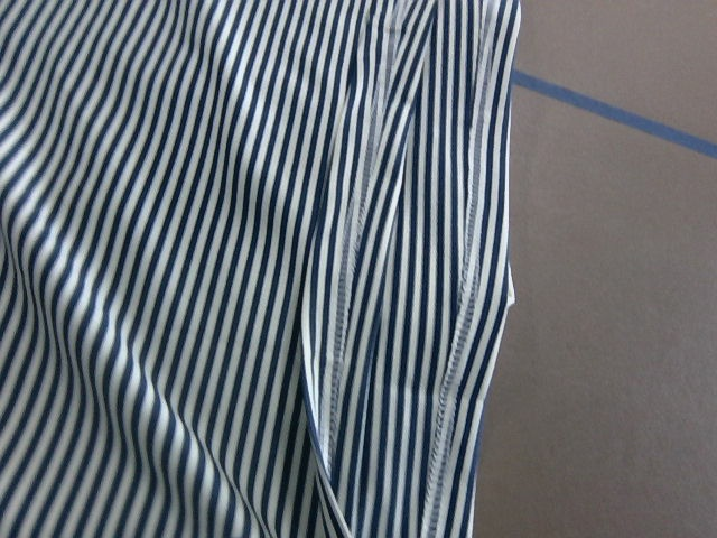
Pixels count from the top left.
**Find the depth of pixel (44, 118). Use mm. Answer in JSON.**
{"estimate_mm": 239}

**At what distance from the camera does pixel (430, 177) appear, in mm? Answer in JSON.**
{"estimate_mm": 249}

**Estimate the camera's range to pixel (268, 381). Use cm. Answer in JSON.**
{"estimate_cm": 20.8}

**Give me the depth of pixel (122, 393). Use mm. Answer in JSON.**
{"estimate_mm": 192}

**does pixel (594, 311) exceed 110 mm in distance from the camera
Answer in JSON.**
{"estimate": true}

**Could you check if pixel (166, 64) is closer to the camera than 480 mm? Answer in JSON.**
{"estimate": true}

